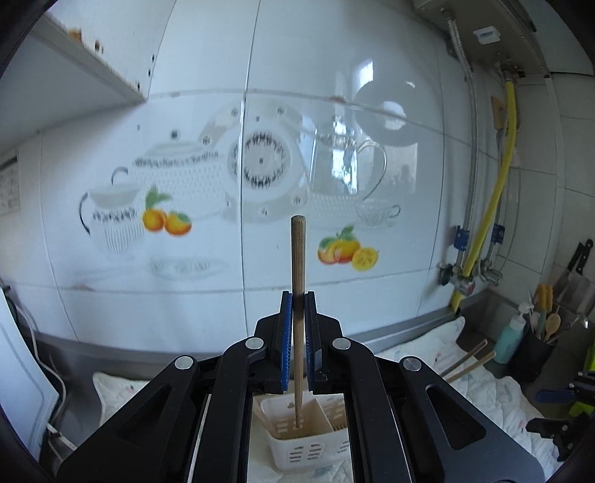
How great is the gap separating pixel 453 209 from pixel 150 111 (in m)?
0.508

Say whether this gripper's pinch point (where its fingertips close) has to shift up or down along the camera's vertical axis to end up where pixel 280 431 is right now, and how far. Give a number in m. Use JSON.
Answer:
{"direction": "down", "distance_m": 0.209}

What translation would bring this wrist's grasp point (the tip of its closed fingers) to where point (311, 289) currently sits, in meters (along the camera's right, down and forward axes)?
(0.016, 0.034, 0.189)

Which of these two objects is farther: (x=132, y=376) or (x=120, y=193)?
(x=132, y=376)

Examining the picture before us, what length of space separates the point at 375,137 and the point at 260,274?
243mm

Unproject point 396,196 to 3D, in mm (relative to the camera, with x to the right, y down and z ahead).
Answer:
(145, -66, 318)

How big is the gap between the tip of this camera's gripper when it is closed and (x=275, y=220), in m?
0.162

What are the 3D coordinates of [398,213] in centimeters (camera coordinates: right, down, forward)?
(15.1, -4.1, 32.7)

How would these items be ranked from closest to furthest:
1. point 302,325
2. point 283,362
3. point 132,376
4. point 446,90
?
point 283,362 < point 302,325 < point 132,376 < point 446,90

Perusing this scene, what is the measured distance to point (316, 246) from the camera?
0.303 meters

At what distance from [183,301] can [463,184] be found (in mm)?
520

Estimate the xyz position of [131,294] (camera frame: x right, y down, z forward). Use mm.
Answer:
(-232, 74, 247)

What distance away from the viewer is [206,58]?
0.641ft

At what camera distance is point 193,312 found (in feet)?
0.920

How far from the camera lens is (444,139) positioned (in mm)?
318

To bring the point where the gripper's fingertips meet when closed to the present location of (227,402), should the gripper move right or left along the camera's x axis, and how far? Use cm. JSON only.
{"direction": "left", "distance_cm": 2.0}

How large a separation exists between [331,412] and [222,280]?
0.223m

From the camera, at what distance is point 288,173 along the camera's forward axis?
267 mm

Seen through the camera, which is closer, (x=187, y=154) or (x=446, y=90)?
(x=187, y=154)

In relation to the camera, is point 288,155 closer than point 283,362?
No

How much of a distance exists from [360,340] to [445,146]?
14.78 inches

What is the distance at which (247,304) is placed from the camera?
299 millimetres

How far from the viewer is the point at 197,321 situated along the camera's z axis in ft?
0.935

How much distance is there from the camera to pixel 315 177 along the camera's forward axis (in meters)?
0.277

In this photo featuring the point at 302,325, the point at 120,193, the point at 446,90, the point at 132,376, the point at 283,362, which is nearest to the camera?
the point at 283,362

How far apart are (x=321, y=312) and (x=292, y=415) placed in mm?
163

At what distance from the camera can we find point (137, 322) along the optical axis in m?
0.259
